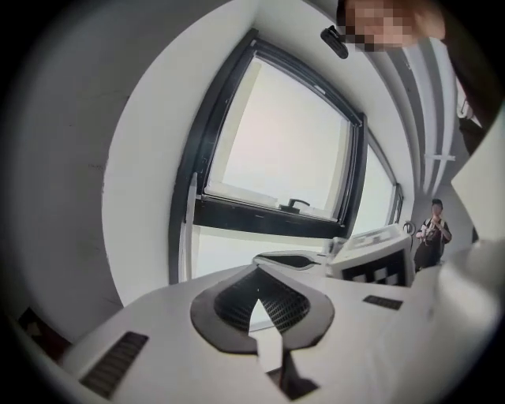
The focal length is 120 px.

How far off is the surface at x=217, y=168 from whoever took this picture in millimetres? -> 429
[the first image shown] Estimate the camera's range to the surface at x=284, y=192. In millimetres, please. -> 533
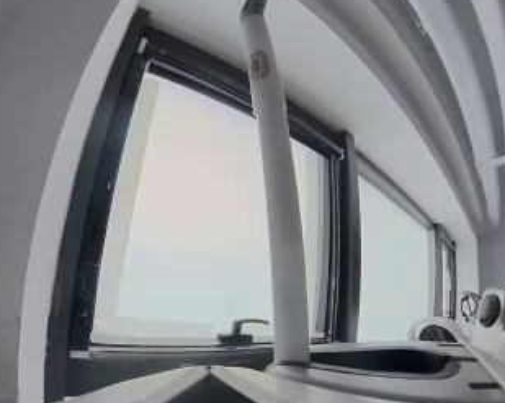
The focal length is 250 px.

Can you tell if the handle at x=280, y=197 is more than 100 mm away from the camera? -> yes
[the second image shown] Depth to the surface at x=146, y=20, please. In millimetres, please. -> 553
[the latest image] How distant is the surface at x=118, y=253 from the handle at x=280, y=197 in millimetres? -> 476
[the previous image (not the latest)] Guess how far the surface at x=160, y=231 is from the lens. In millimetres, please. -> 263
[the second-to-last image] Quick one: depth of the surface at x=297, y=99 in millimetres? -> 469
